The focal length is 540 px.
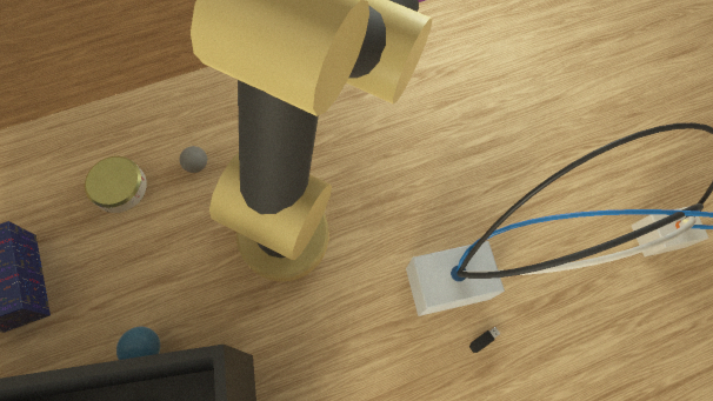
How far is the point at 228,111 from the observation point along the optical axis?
913 mm

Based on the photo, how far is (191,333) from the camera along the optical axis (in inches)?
31.39

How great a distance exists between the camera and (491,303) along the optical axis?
2.711ft

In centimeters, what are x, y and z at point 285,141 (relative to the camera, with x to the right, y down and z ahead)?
(-6.9, -5.8, 52.3)

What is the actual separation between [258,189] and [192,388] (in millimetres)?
346

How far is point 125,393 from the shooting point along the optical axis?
766 mm

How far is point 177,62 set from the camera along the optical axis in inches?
74.09

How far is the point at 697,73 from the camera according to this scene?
3.185ft

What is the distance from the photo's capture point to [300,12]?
0.41m

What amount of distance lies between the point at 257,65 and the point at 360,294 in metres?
0.48

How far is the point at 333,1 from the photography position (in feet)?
1.35

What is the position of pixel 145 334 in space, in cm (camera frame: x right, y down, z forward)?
(-28.6, 18.0, 74.8)

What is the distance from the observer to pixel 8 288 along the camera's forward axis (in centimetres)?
73.2

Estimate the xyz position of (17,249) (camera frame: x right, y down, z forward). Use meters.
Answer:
(-0.472, 0.067, 0.760)
